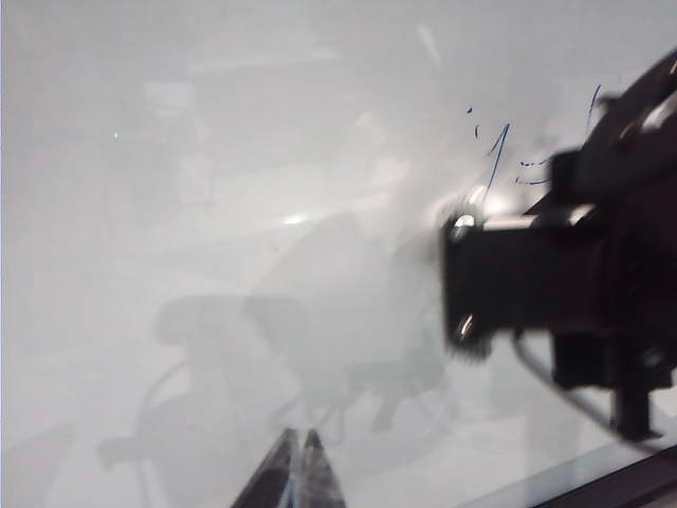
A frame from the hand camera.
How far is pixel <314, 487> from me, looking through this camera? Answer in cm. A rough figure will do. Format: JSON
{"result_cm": 8}

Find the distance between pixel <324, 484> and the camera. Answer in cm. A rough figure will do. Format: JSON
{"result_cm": 8}

